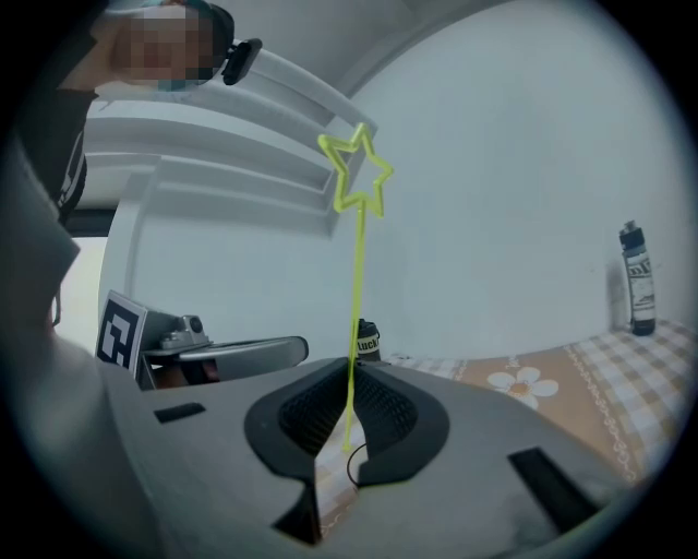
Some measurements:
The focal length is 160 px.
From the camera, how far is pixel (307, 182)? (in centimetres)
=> 98.8
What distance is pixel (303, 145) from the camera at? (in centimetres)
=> 77.8
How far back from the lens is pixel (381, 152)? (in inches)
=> 27.6
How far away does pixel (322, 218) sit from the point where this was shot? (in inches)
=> 39.6
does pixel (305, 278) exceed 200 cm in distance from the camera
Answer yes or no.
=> No
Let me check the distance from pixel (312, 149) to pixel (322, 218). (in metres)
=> 0.419
